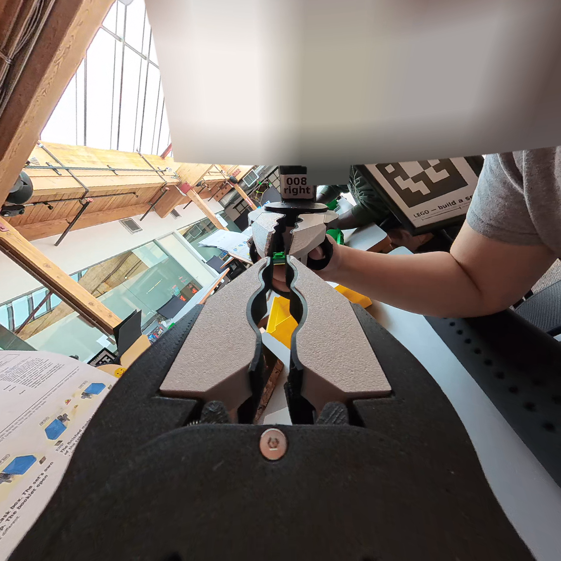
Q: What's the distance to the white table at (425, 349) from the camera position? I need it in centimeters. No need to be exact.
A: approximately 41 centimeters
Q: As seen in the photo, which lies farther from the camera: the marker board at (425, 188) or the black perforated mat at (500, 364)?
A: the marker board
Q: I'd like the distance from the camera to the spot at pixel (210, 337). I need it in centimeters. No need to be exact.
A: approximately 8 centimeters
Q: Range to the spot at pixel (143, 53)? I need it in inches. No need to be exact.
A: approximately 192 inches
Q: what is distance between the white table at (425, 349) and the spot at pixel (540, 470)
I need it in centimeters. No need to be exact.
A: approximately 19 centimeters
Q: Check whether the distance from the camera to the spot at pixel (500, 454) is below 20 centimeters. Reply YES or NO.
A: NO
